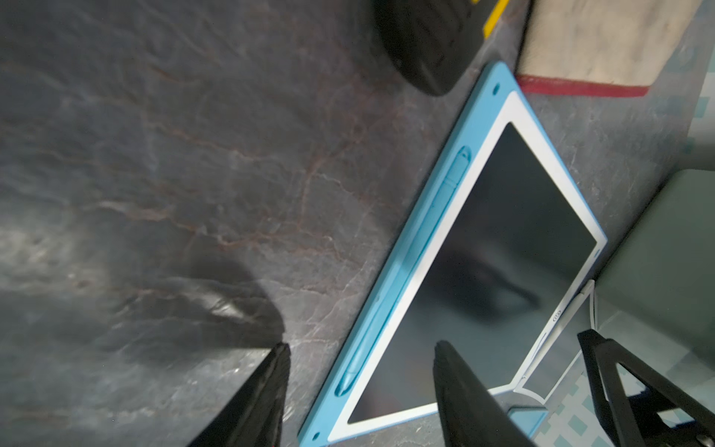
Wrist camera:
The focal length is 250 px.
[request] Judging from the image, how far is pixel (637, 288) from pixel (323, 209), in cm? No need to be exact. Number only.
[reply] 39
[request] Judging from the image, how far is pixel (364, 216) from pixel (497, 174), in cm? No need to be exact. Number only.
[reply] 7
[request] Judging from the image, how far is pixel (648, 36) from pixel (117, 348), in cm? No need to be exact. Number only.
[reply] 26
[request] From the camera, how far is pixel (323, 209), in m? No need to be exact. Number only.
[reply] 0.09
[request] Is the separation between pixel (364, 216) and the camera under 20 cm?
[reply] yes
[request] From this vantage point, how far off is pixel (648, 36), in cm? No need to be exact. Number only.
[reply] 13
